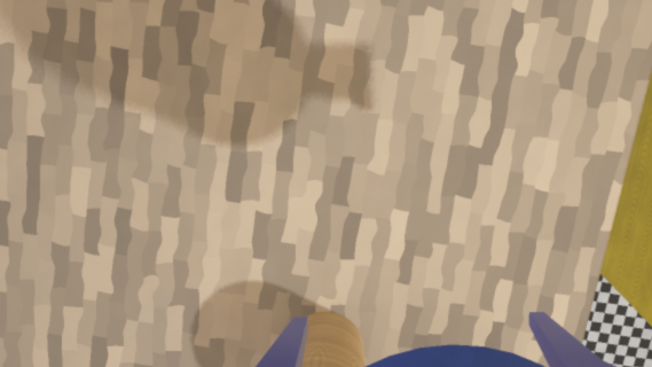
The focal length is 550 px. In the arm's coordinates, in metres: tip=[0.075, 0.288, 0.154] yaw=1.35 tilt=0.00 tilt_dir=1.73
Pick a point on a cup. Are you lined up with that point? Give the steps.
Cup: at (327, 358)
Spot straight below the gripper: (392, 175)
Error right in the image ≈ -0.036 m
Error up in the image ≈ -0.081 m
Image right, in the arm's axes = (cos(yaw), sin(yaw)) = (cos(1.35), sin(1.35)) = (0.219, 0.976)
Image up, in the arm's axes = (-sin(yaw), cos(yaw)) = (-0.976, 0.219)
Move = error right · image right + error up · image up = -0.036 · (0.219, 0.976) + (-0.081) · (-0.976, 0.219) = (0.071, -0.053) m
New position = tip + move = (0.075, 0.288) + (0.071, -0.053) = (0.146, 0.235) m
Length of the move = √(0.071² + (-0.053)²) = 0.089 m
Lined up (within 0.02 m)? 0.089 ≥ 0.02, so no
